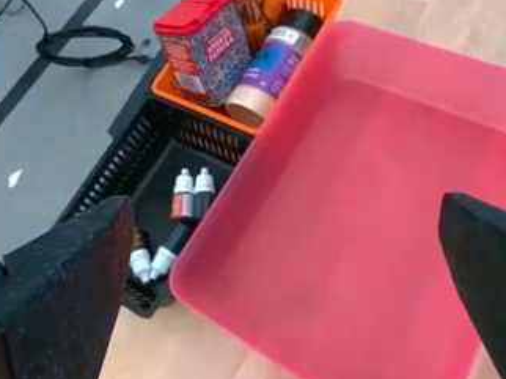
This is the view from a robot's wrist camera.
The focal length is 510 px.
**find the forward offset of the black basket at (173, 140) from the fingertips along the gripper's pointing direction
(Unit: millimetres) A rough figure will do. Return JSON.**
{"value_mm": 338}

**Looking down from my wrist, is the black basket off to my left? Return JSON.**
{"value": true}

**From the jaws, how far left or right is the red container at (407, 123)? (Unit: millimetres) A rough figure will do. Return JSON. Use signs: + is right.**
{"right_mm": 133}

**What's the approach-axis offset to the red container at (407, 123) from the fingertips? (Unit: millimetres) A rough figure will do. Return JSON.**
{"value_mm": 305}

